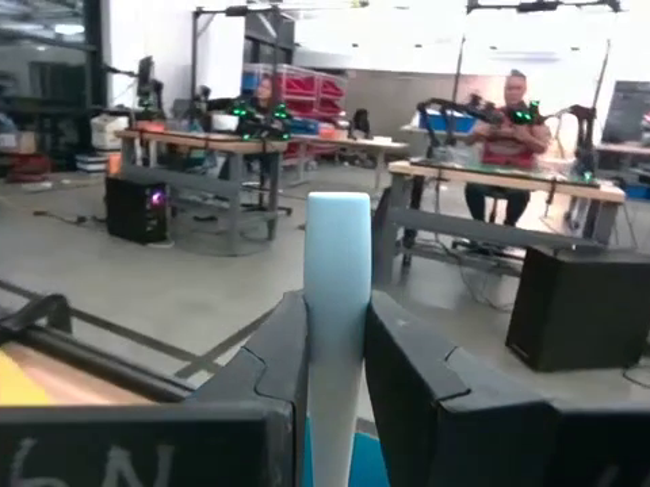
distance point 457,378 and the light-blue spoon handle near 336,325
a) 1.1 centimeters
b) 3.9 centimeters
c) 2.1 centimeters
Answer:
b
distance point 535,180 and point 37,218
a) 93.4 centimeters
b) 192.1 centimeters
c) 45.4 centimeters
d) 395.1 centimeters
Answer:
d
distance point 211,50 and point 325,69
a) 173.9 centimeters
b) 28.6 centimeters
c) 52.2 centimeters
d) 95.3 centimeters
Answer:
a
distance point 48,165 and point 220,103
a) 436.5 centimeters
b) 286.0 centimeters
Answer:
b
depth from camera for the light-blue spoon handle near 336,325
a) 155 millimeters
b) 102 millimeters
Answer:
b
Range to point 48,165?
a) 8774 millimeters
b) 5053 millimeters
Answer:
b
